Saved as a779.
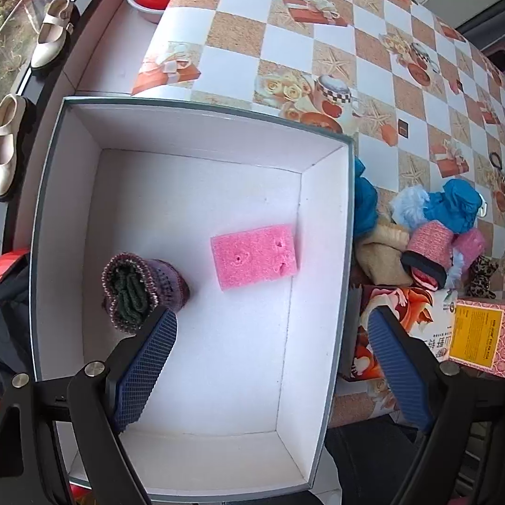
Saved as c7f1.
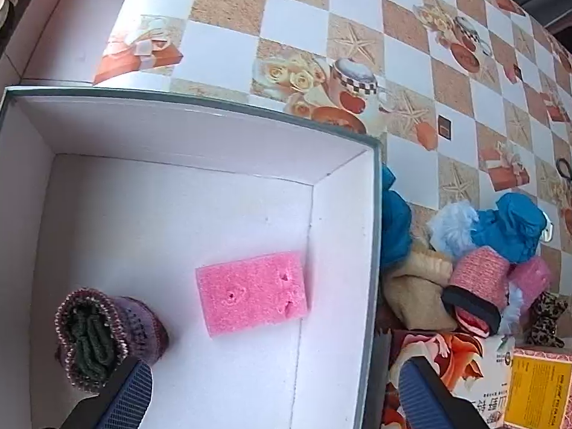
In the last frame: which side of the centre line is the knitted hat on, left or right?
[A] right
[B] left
[A]
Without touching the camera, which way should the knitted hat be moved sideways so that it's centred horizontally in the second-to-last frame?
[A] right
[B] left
[B]
